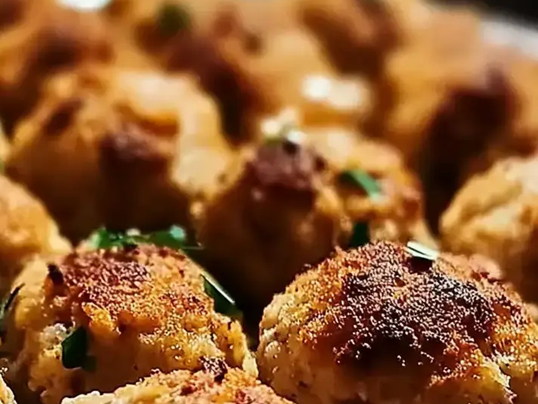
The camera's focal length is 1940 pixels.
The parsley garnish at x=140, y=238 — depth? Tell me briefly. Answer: Looks like 13.1 inches.
